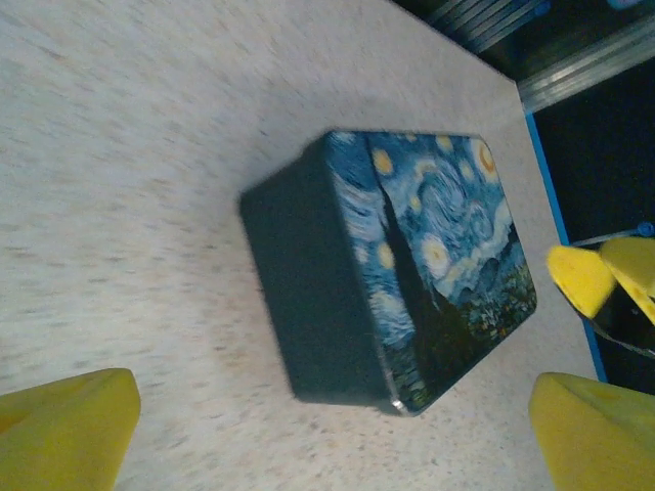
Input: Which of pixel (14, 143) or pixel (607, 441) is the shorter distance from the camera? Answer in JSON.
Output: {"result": "pixel (607, 441)"}
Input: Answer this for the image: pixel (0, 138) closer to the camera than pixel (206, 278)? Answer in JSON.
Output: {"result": true}
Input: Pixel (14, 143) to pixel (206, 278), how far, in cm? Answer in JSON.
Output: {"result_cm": 9.6}
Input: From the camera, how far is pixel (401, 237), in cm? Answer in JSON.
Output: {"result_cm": 18.8}
